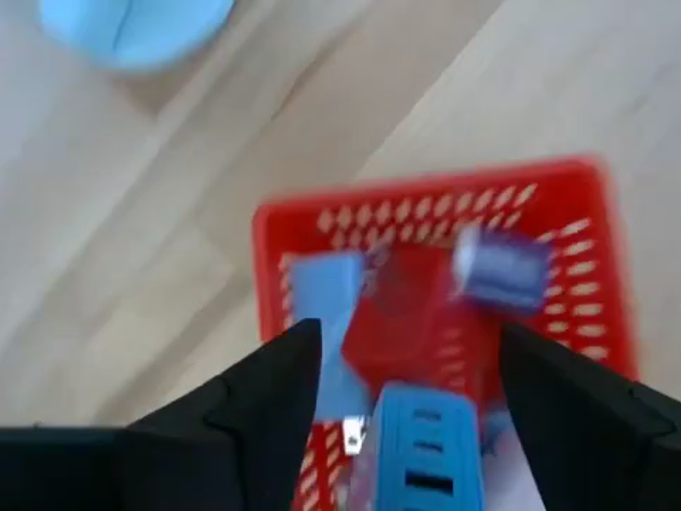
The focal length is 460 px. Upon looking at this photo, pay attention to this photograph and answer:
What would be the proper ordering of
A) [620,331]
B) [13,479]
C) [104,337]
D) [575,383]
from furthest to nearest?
[104,337] → [620,331] → [575,383] → [13,479]

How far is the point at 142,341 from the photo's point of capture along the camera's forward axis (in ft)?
0.71

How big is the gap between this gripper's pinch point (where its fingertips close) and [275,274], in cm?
6.0

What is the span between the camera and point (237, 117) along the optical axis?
0.723 feet

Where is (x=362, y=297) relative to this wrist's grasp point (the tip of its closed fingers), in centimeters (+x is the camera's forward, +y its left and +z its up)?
(4.3, 0.9, 0.6)

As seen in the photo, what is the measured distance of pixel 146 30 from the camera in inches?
8.69

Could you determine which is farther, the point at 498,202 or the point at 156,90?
the point at 156,90

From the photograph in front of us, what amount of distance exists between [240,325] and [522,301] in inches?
4.81

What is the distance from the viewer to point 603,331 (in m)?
0.14

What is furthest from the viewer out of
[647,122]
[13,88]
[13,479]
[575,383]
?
[13,88]

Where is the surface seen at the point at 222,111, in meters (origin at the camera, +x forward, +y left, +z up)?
(0.222, 0.056, 0.068)

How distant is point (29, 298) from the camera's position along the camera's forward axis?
23.0cm

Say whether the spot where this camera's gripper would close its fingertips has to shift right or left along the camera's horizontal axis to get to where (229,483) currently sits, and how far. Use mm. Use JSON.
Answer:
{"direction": "left", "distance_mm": 30}

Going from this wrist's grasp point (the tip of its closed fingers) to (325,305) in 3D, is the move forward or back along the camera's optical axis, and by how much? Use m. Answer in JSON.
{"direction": "forward", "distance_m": 0.046}

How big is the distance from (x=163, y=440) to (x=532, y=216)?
15.0 cm

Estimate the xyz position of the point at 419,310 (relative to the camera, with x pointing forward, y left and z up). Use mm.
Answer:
(141, -25, -17)

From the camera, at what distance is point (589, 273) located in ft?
0.47

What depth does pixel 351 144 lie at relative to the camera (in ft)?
0.69

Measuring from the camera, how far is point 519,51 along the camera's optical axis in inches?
7.90

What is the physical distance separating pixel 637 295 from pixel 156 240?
0.21m

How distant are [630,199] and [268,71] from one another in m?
0.17

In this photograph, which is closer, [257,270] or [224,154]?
[257,270]

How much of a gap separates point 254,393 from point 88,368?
188mm

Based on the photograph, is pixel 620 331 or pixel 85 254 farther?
pixel 85 254

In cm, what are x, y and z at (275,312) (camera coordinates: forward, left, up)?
(15.2, 2.1, -1.9)

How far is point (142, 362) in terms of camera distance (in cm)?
21.7

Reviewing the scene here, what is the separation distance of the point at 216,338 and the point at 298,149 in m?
0.09
